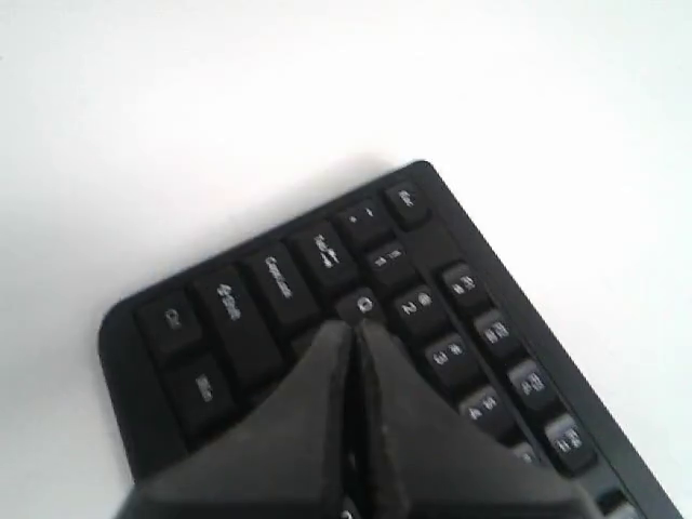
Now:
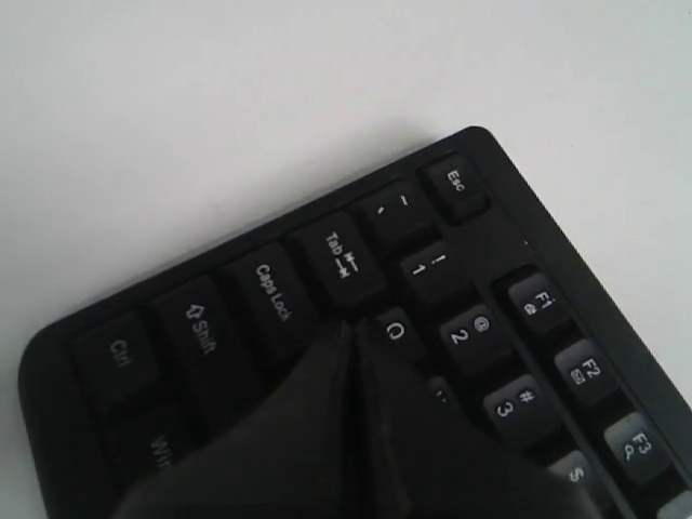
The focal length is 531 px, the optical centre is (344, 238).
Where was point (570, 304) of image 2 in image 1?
[486, 285]
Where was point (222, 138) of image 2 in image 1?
[237, 168]
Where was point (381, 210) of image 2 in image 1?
[353, 219]
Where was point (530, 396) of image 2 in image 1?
[458, 349]
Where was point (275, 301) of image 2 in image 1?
[279, 282]
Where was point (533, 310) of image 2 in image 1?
[460, 289]
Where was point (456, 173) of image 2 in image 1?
[406, 193]
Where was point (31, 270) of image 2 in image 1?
[99, 264]
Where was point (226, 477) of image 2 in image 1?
on the gripper
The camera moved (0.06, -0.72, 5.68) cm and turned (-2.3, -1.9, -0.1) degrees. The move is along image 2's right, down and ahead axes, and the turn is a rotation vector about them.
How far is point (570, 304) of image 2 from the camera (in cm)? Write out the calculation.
Same point in image 1: (486, 285)
Lens distortion: small
Corrected for the turn = (486, 285) rotated by (2.3, 1.9, 0.1) degrees = (505, 264)
Shift in x = 505 - 570 = -65 px
Pixels from centre = 505 - 344 = 161 px
Depth = (focal length · move right - pixels from centre · move ahead) / shift = (531 · 0.06 - 161 · 5.68) / (-65) = (31.86 - 914.48) / (-65) = -882.62 / (-65) = 13.6 cm
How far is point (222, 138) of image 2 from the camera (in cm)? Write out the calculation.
Same point in image 1: (237, 168)
Lens distortion: small
Corrected for the turn = (237, 168) rotated by (2.3, 1.9, 0.1) degrees = (255, 147)
Shift in x = 255 - 222 = 33 px
Pixels from centre = 255 - 344 = -89 px
Depth = (focal length · move right - pixels from centre · move ahead) / shift = (531 · 0.06 - (-89) · 5.68) / 33 = (31.86 - (-505.52)) / 33 = 537.38 / 33 = 16.3 cm
